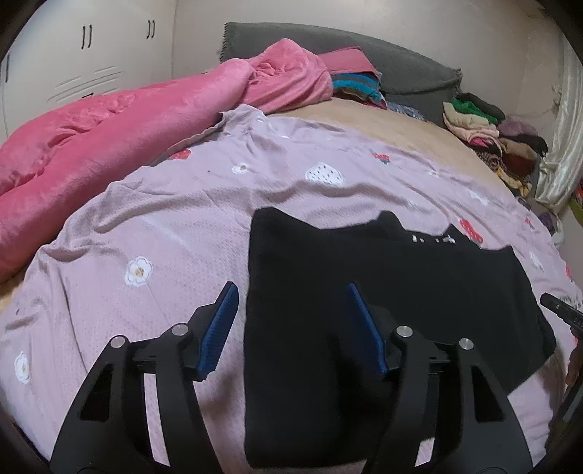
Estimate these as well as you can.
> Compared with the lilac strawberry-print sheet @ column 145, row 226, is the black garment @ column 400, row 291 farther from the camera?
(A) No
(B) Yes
(A)
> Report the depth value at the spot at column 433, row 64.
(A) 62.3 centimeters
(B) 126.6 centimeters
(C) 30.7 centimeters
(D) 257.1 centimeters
(B)
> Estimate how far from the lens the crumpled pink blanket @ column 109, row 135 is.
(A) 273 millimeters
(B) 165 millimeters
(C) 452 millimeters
(A)
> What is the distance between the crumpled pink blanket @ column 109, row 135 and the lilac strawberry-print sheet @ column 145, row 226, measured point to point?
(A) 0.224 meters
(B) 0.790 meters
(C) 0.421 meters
(A)
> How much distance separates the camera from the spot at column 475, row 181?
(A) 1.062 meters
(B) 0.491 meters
(B)
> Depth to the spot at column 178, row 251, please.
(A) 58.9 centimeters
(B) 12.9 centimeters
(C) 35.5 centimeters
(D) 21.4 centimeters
(D)
